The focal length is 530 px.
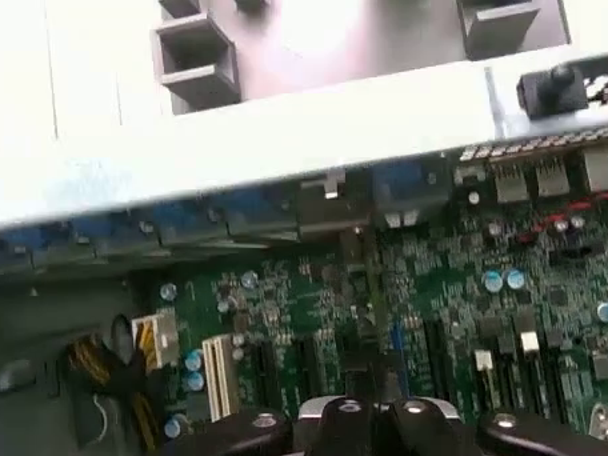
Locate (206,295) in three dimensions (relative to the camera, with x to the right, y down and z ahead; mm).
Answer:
(-48, 33, 266)

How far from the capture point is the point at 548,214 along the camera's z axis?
23.3 cm

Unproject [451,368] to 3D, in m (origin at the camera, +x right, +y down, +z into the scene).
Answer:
(0.067, 0.064, 0.238)

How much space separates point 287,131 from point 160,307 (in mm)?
189

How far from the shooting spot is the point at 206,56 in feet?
0.901

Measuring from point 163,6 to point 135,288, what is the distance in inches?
5.81

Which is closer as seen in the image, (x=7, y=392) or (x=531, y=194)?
(x=7, y=392)

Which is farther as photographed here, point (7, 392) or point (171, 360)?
point (171, 360)

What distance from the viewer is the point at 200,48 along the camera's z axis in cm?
26.9

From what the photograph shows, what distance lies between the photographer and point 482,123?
0.323ft

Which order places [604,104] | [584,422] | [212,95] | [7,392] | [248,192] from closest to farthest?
[604,104]
[248,192]
[7,392]
[584,422]
[212,95]

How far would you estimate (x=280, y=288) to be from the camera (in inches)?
10.21

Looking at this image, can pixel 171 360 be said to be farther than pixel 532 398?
Yes

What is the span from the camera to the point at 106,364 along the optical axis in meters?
0.204

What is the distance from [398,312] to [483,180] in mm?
73

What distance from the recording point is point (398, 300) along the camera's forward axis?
24.8cm

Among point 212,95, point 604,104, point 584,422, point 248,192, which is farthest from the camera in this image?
point 212,95

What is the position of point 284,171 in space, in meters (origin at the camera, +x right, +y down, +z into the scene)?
(-0.004, -0.011, 0.105)

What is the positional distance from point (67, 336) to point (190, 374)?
66 millimetres

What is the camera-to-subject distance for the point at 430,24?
269 millimetres

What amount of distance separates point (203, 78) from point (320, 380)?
15.4cm

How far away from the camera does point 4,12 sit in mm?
321

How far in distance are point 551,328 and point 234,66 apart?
0.205m
